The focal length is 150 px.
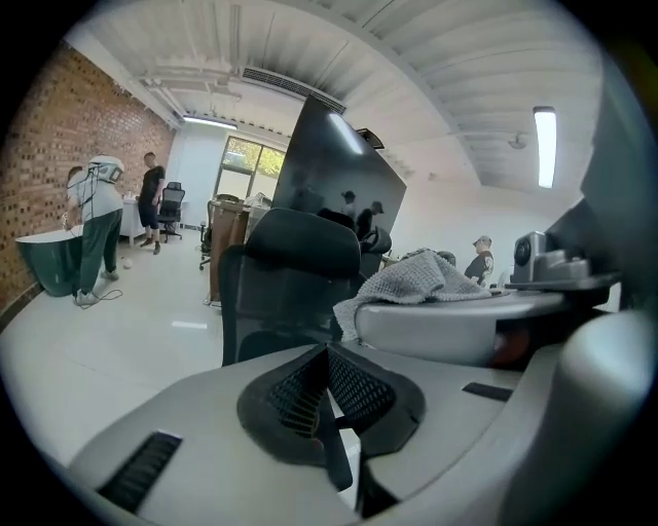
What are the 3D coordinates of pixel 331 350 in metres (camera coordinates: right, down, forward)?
(0.002, 0.059, 0.094)

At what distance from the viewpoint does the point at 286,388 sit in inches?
2.45

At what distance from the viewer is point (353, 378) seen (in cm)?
7.2

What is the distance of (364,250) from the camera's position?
0.80 m

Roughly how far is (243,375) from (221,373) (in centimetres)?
1.2

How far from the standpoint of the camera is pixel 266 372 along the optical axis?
64 mm

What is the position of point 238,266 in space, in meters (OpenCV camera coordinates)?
(-0.210, 0.012, 0.331)

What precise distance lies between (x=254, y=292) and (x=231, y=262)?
0.294ft

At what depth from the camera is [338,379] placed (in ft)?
0.27

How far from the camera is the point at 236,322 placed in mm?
345

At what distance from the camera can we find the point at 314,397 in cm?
8.4

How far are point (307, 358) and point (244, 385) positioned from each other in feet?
0.13

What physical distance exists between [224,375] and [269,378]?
0.02m

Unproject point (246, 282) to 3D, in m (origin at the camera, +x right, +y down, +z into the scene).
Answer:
(-0.197, 0.049, 0.345)

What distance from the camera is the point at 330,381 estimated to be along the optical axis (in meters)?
0.09

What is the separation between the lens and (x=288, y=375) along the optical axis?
64 mm
